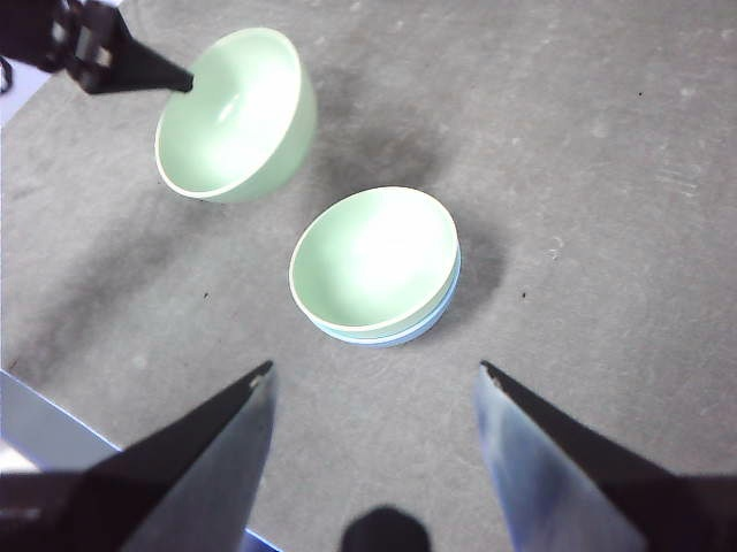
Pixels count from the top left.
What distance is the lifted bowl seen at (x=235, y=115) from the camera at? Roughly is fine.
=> Approximately 46 centimeters.
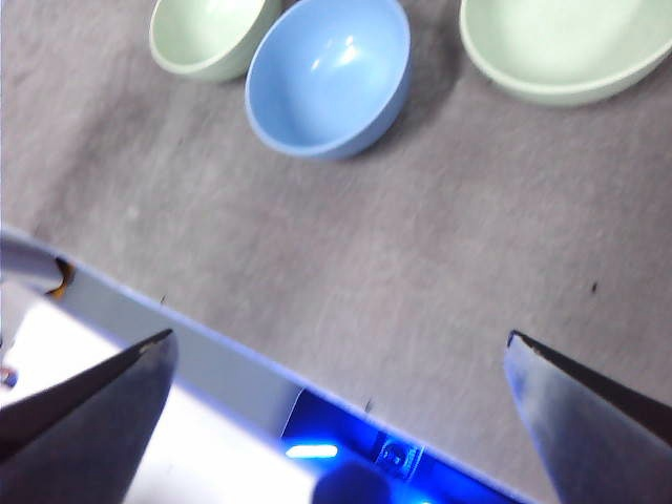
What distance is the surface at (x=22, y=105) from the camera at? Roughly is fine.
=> Approximately 62 centimeters.
